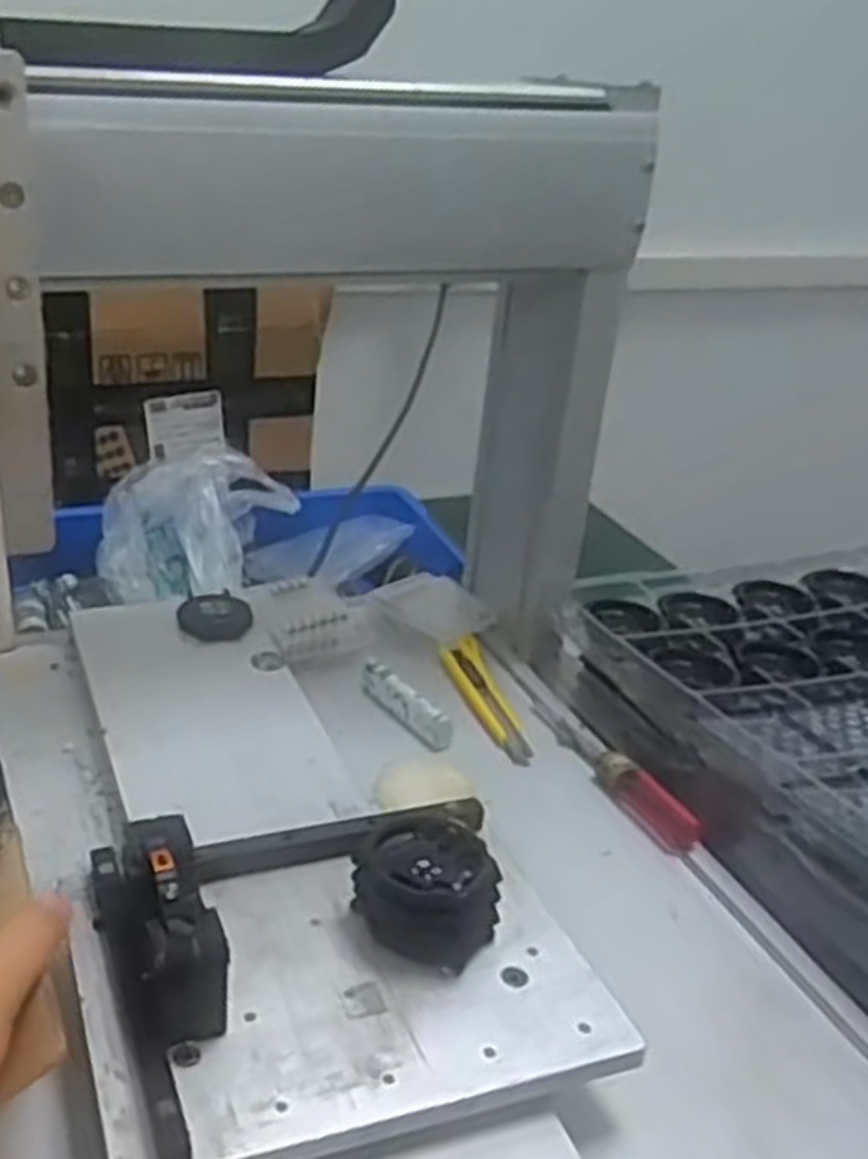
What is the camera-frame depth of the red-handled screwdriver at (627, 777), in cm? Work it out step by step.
Opposite edges: (538, 699), (691, 851)
Real size across the line of sight ≈ 12.0 cm
Size in pixels = √((691 - 538)² + (851 - 699)²) = 216 px
Focal length ≈ 1080 px
Depth = focal length · real size / size in pixels = 1080 · 12.0 / 216 = 60.0 cm
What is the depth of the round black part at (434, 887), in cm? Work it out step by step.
Opposite edges: (445, 818), (446, 974)
Real size across the line of sight ≈ 6.4 cm
Size in pixels = √((446 - 445)² + (974 - 818)²) = 156 px
Depth = focal length · real size / size in pixels = 1080 · 6.4 / 156 = 44.3 cm
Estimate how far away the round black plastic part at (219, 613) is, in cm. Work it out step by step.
Opposite edges: (175, 617), (253, 617)
Real size across the line of sight ≈ 5.1 cm
Size in pixels = 253 - 175 = 78 px
Depth = focal length · real size / size in pixels = 1080 · 5.1 / 78 = 70.6 cm
